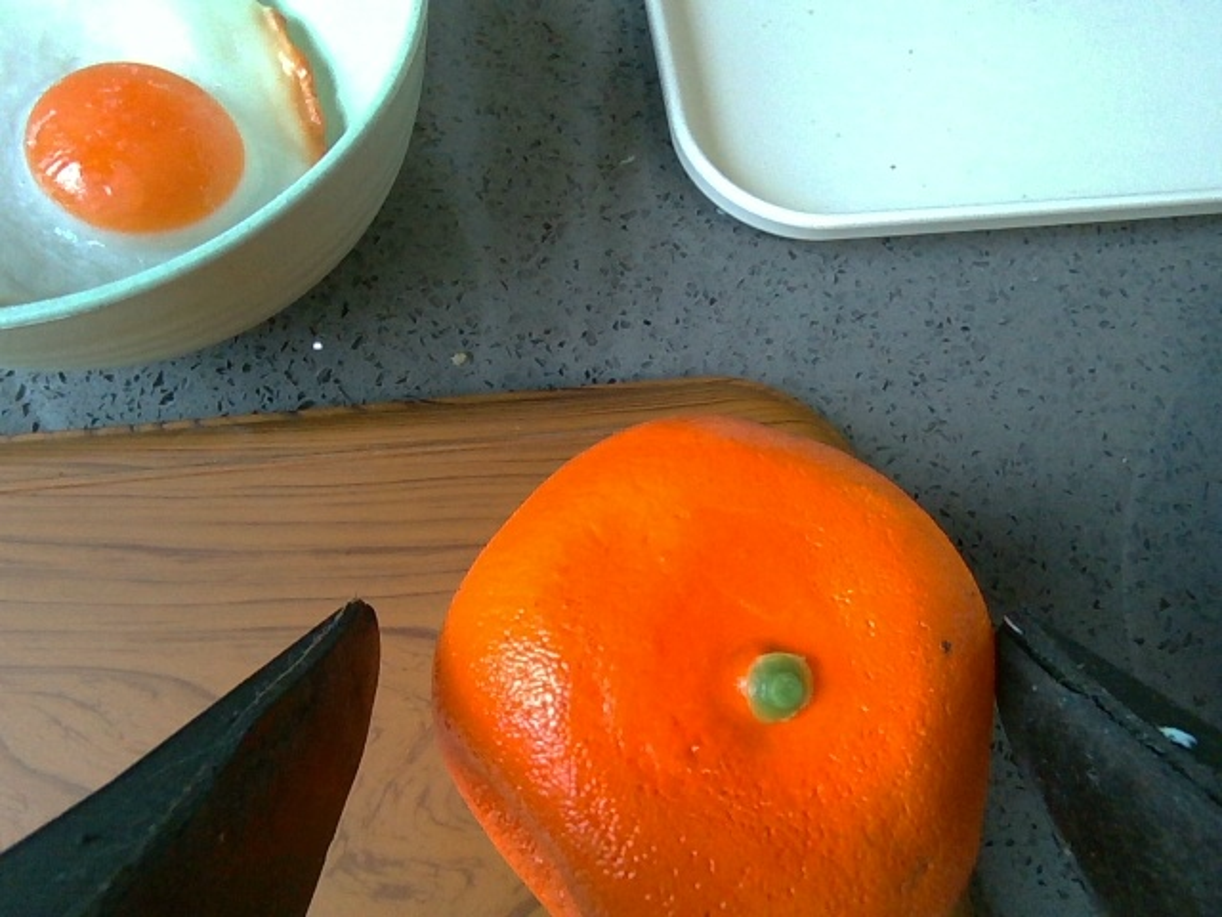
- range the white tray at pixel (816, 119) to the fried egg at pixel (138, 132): 15.7 cm
